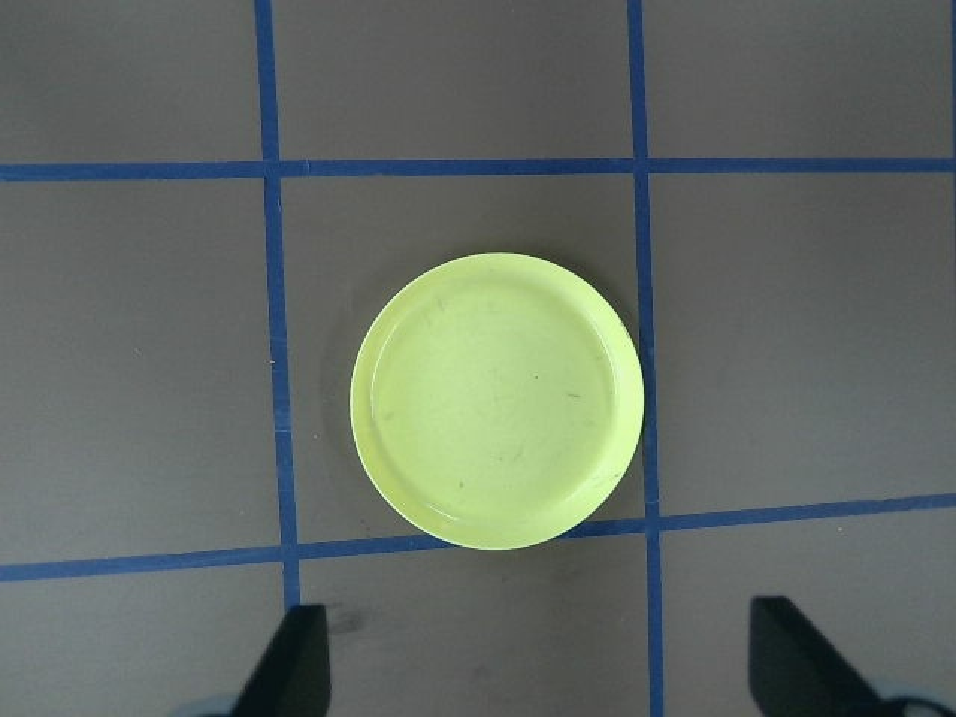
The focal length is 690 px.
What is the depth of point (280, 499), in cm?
43.2
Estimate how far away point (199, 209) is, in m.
0.42
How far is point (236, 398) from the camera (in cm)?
42.6
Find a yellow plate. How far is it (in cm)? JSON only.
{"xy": [496, 396], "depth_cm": 44.4}
